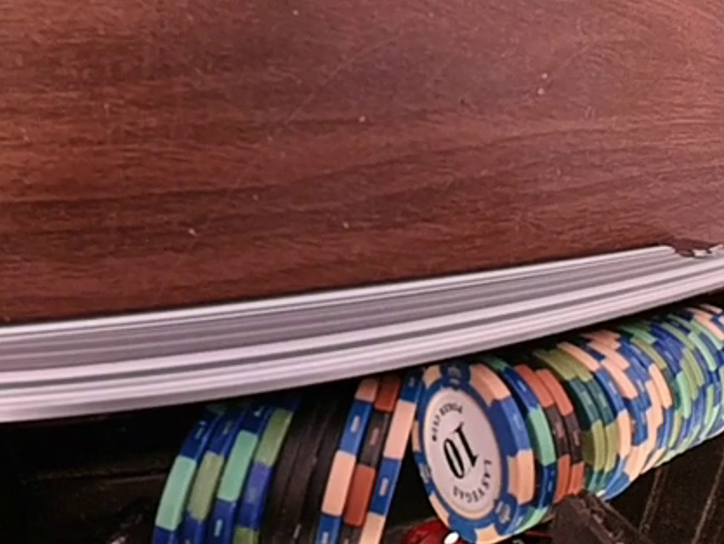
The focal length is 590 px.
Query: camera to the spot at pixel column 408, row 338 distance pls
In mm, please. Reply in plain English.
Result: From the viewpoint of this photo, the spot at pixel column 408, row 338 is 96 millimeters away.
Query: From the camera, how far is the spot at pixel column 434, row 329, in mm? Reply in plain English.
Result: The spot at pixel column 434, row 329 sits 99 millimeters from the camera.
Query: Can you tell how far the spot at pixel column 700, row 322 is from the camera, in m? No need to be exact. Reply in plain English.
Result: From where the picture was taken, the spot at pixel column 700, row 322 is about 0.13 meters away.
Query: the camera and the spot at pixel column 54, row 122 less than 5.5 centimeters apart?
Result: no
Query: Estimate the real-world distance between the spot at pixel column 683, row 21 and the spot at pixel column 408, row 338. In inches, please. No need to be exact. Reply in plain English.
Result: The actual distance between the spot at pixel column 683, row 21 and the spot at pixel column 408, row 338 is close to 5 inches.
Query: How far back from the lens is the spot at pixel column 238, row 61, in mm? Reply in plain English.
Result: The spot at pixel column 238, row 61 sits 102 millimeters from the camera.
